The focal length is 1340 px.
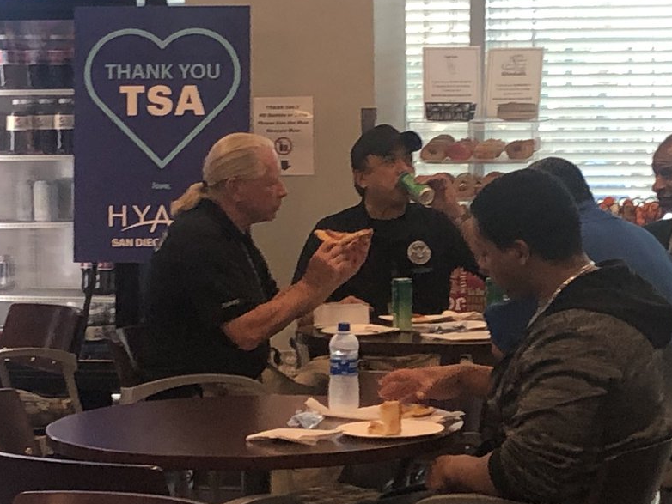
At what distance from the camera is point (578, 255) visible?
111 inches

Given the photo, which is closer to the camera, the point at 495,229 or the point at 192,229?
the point at 495,229

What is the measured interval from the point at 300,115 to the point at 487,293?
1664 millimetres

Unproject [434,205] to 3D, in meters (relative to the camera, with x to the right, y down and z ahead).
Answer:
(0.41, -0.19, 5.54)

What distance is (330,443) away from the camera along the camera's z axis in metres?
2.80

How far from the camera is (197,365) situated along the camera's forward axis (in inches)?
160

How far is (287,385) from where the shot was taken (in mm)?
4376

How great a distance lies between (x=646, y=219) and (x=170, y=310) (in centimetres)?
240

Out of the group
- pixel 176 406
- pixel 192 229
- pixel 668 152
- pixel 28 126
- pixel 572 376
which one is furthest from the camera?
pixel 28 126

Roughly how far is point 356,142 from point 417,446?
10.2 feet

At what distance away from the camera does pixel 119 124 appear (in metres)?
5.84

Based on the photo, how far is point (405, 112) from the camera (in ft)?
21.6

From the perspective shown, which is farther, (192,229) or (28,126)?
(28,126)

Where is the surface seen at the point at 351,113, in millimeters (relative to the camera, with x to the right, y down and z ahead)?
(73, -631, 6097)

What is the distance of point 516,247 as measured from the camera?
279cm

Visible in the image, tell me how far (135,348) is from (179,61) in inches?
79.7

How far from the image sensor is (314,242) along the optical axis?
525cm

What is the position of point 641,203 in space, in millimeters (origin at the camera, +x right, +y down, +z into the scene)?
(1320, -212, 5728)

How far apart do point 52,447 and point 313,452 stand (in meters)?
0.61

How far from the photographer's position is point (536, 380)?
103 inches

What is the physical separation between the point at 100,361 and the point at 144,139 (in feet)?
3.77

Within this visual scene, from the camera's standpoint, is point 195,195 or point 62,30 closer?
point 195,195

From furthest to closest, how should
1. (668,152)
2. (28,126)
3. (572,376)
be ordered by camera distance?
1. (28,126)
2. (668,152)
3. (572,376)
